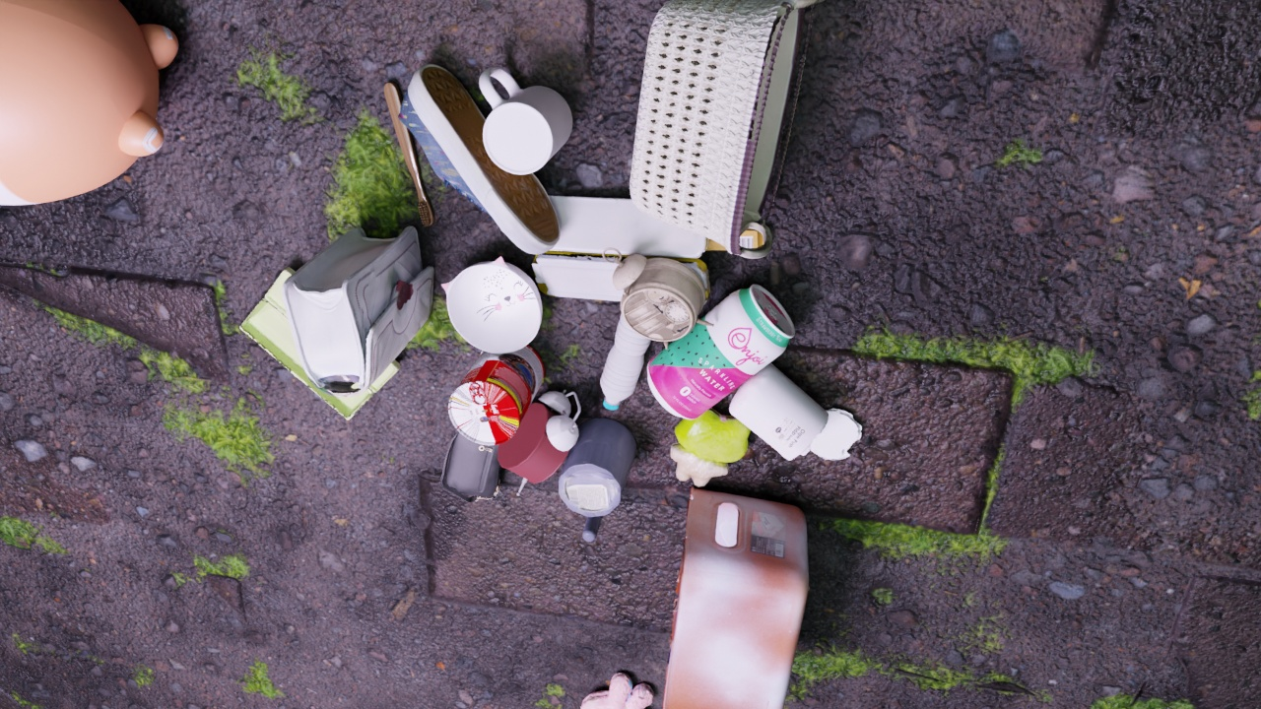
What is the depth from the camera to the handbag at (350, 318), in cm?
102.9
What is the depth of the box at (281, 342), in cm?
116.3
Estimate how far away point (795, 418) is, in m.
1.026
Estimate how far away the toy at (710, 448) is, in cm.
112.6
